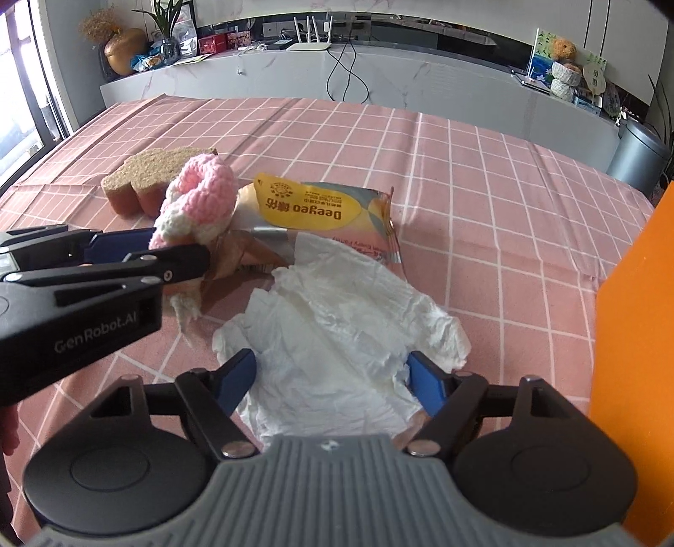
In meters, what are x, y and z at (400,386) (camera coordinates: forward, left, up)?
(0.131, -0.030, -0.045)

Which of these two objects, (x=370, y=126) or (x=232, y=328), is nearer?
(x=232, y=328)

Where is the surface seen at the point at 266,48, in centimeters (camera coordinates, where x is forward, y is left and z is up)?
(124.1, 33.3, 118.9)

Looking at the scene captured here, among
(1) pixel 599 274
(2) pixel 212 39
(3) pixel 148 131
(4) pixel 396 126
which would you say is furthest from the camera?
(2) pixel 212 39

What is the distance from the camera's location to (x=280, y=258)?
180mm

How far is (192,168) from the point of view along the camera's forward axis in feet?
0.540

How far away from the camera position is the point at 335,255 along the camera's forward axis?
6.56 inches

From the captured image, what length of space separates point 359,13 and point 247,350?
5.448ft

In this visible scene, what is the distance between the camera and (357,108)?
384 mm

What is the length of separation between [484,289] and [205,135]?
0.367m

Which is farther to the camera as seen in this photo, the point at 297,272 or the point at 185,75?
the point at 185,75

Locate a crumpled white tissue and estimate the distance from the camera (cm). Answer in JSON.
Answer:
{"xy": [337, 333], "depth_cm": 14.9}

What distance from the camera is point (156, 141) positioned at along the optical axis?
1.186 feet

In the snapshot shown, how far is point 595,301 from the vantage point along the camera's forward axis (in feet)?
0.602

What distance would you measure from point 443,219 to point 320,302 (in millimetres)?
138

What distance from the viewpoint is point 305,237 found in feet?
0.570

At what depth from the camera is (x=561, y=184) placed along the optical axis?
0.281m

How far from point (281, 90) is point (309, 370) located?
1.564 metres
